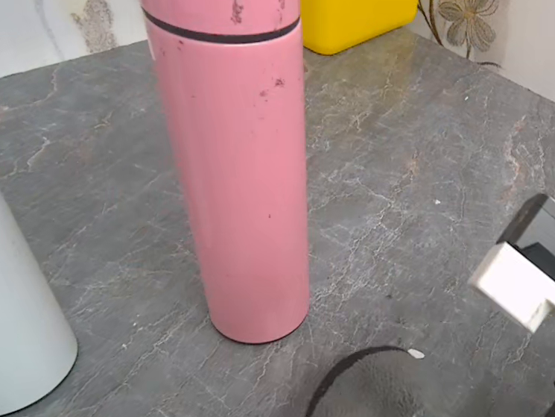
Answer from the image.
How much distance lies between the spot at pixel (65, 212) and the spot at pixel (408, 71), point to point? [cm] about 40.2 centimeters
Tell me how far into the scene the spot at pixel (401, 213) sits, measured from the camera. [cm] about 43.6 centimeters
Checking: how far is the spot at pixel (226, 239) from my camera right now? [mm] about 291 millimeters
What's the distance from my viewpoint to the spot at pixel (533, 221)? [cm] about 17.8 centimeters
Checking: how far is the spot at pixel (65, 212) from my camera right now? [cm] about 44.9 centimeters
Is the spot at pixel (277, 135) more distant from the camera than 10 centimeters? yes
